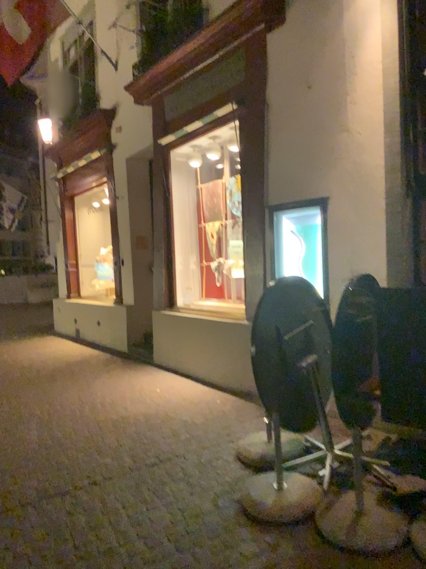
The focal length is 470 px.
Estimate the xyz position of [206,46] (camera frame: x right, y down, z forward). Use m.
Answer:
(-0.06, -2.34, 4.78)

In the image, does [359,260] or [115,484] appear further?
[359,260]

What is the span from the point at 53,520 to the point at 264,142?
11.2 ft

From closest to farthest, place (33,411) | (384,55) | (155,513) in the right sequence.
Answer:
(155,513) < (384,55) < (33,411)

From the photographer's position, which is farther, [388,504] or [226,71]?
[226,71]

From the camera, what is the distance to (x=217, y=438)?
3.66 m

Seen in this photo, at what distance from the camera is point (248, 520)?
2553 millimetres

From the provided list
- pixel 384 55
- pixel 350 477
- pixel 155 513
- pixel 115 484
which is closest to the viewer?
pixel 350 477

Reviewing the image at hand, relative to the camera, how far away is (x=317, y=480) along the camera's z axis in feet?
9.43

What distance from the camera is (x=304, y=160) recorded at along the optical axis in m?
3.98

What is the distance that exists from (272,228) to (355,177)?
982mm

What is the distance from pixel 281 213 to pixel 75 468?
105 inches

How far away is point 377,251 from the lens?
11.5 ft

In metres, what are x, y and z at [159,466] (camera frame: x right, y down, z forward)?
(-0.36, 1.29, 3.24)

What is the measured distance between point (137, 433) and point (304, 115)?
2963mm

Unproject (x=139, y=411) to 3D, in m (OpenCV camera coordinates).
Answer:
(-0.67, 1.22, 4.36)

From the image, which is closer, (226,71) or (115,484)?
(115,484)

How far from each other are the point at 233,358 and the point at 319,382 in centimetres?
161

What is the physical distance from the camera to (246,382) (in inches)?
183

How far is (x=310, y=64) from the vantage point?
3.88 m

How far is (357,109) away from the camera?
3.56 m

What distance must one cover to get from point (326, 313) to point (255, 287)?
1.08 metres

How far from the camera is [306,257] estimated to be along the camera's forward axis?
411 cm
